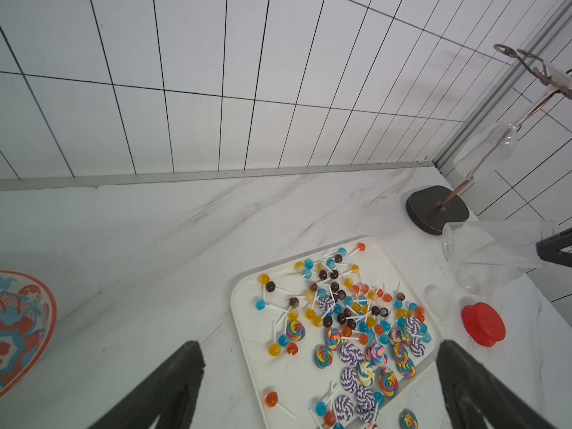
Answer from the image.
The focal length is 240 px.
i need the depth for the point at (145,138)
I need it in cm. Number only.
40.6
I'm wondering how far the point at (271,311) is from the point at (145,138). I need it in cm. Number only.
31.5
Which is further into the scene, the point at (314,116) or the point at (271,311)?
point at (314,116)
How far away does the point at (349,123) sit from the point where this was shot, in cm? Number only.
52.1
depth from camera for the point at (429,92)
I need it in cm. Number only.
53.0
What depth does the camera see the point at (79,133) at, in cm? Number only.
37.2
